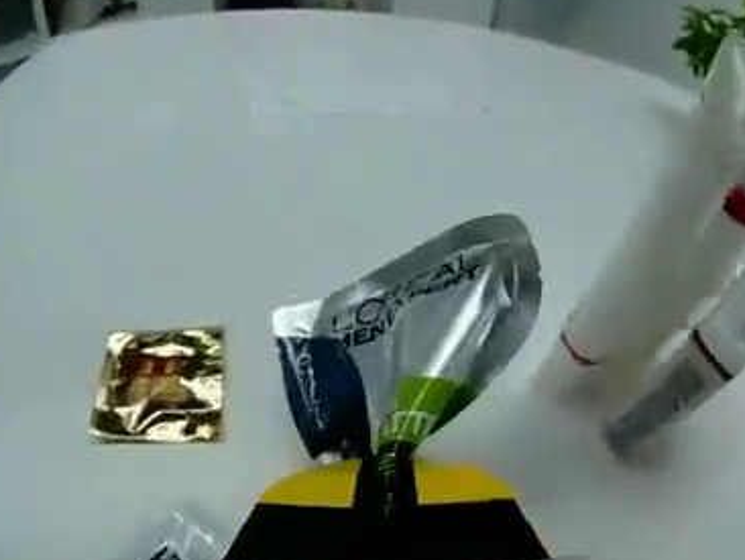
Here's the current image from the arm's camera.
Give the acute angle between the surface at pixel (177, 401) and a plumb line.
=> 90°
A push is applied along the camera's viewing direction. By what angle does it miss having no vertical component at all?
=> 45°
